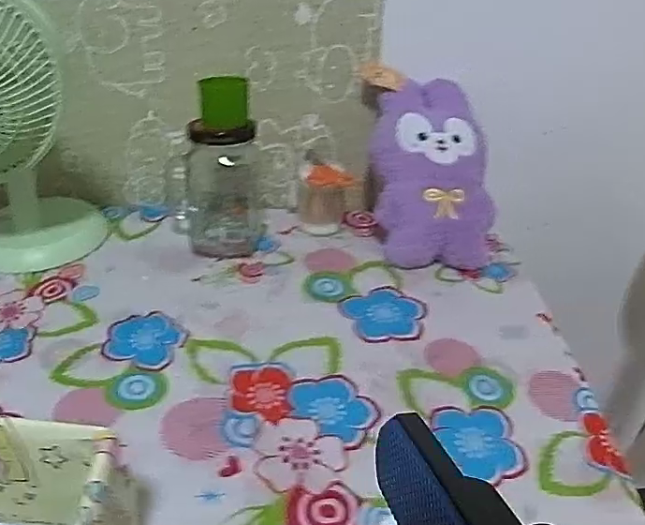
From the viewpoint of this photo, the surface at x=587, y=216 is 30.7 inches away.
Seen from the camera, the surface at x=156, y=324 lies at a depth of 19.9 inches.
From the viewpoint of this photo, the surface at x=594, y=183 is 29.8 inches away.
